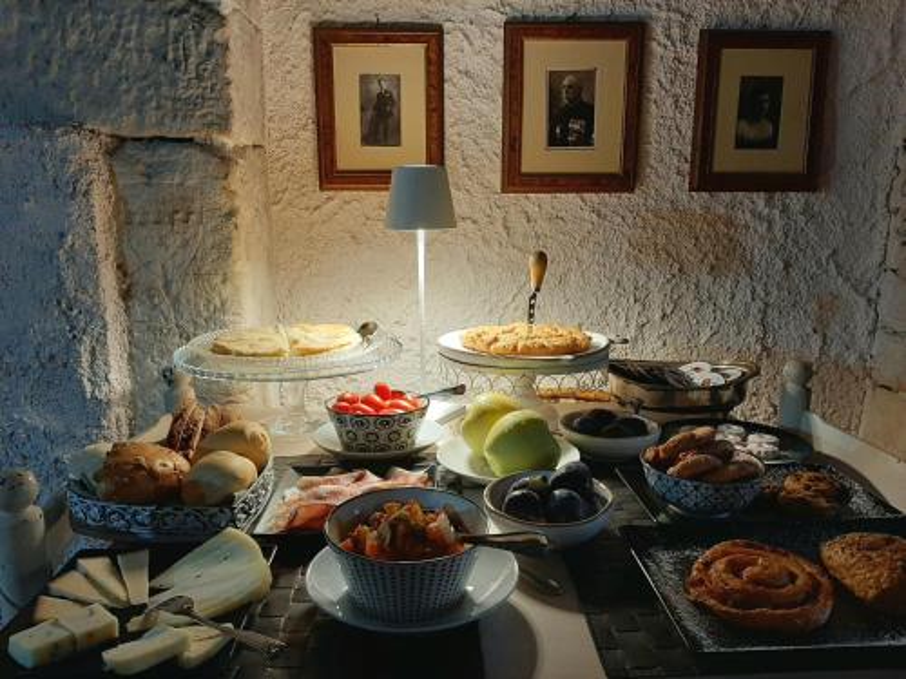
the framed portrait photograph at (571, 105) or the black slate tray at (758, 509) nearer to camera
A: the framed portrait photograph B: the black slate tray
B
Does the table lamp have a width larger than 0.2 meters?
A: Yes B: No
B
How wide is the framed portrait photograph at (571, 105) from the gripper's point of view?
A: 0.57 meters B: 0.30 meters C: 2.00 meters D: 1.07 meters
B
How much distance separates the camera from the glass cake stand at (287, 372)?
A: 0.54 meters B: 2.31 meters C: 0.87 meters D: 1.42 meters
D
